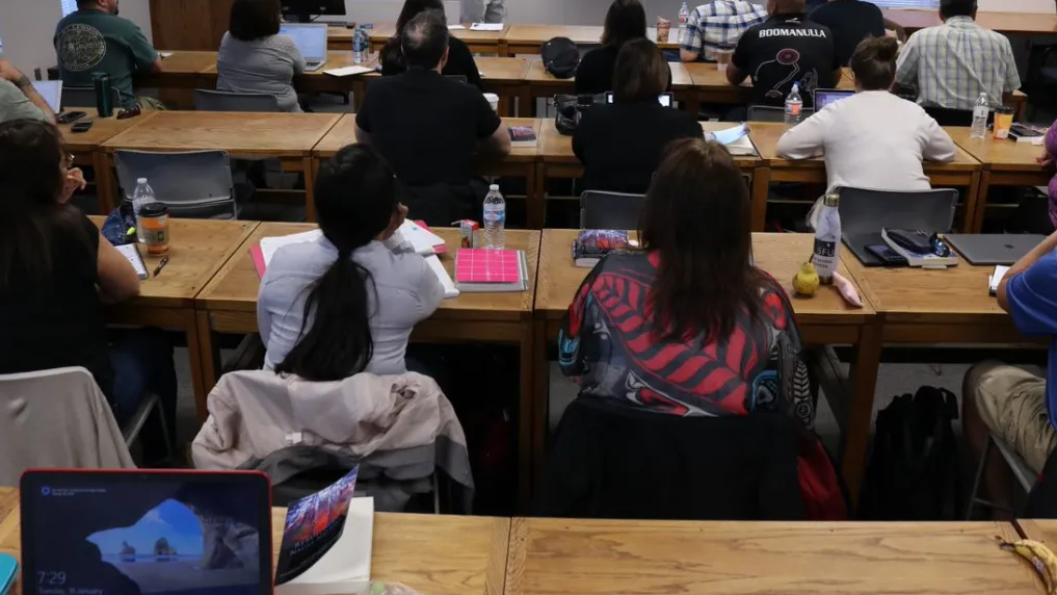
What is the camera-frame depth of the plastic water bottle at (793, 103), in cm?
459.4
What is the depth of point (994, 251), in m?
2.928
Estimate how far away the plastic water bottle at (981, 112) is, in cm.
440.6
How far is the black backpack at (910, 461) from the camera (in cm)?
264.3
